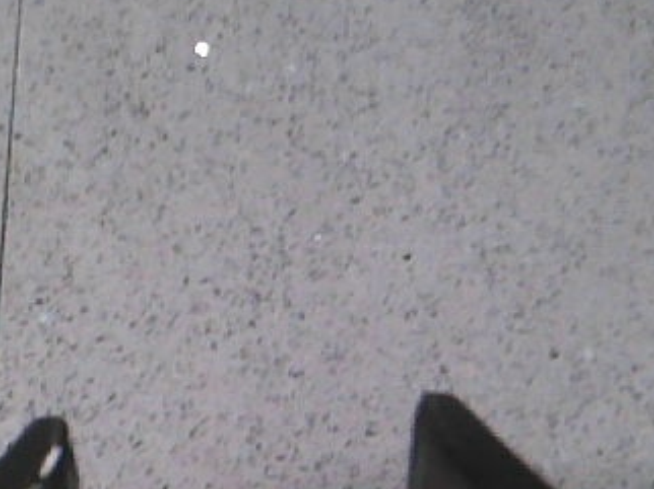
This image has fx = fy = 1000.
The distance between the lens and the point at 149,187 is 30.8 cm.
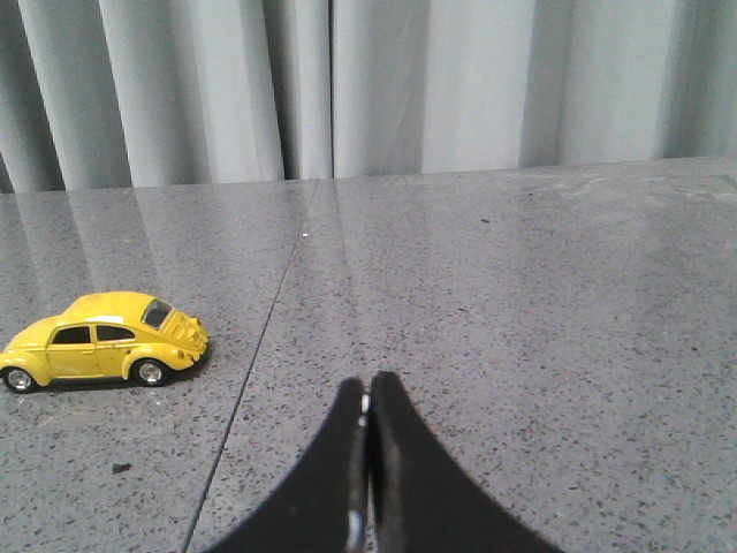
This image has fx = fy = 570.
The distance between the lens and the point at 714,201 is 52.8 cm.
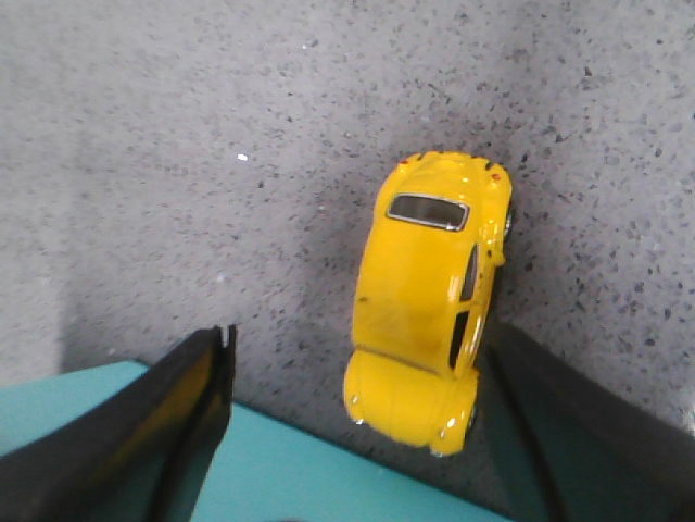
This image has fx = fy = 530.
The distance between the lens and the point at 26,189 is 31.4 cm.
